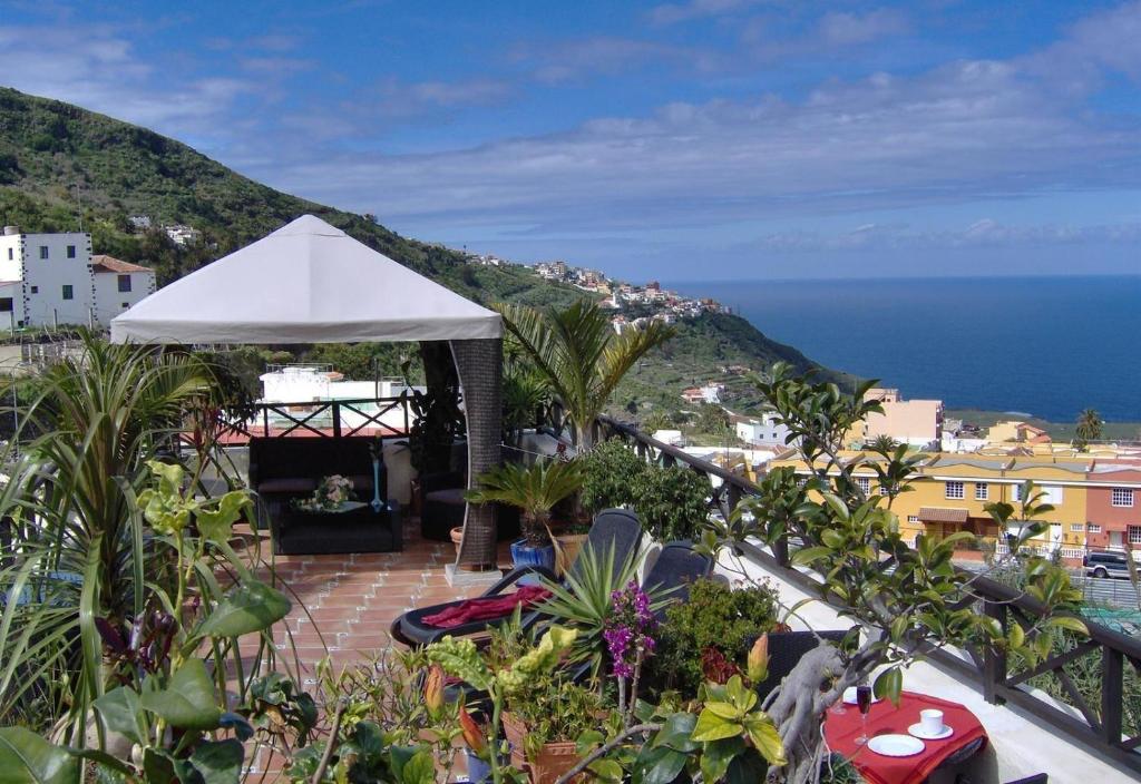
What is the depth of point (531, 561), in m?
6.387
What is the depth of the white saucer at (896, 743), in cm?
321.7
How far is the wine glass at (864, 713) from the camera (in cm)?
322.5
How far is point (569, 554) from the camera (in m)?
6.145
